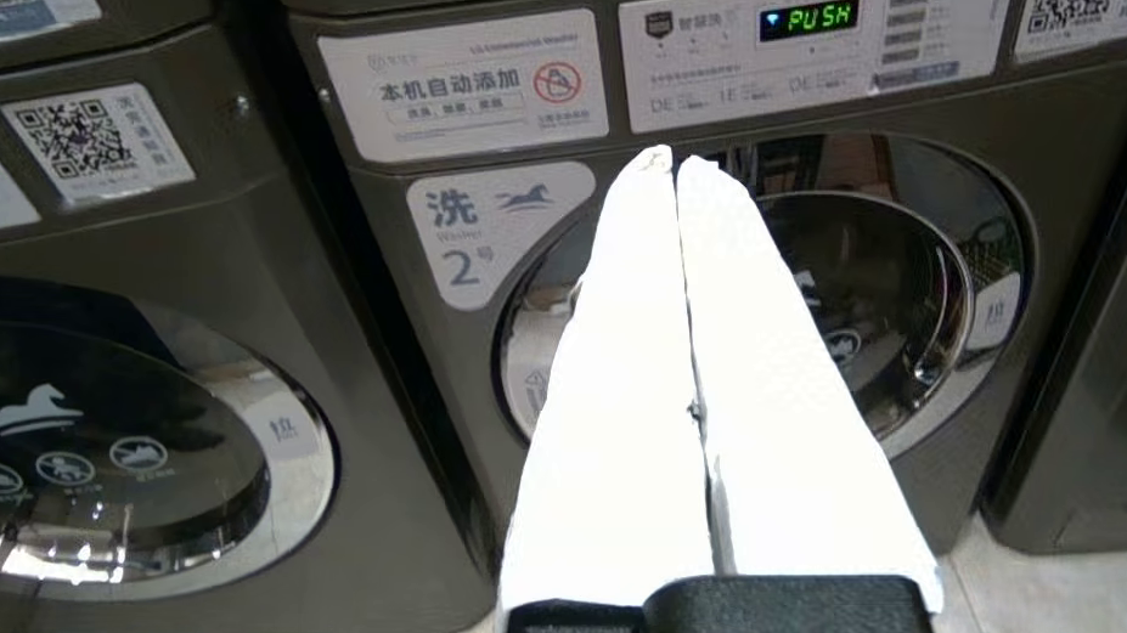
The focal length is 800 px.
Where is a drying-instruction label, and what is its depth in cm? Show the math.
Position in the image: (473, 88)
Edges: (339, 101), (601, 73)
Apparent size = sqrt((601 - 339)**2 + (101 - 73)**2) = 263 px
Real size ~ 18.8 cm
Depth = focal length * real size / apparent size = 800 * 18.8 / 263 = 57.2 cm
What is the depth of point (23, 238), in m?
0.607
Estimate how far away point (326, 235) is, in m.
0.699
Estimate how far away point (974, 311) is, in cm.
80.2
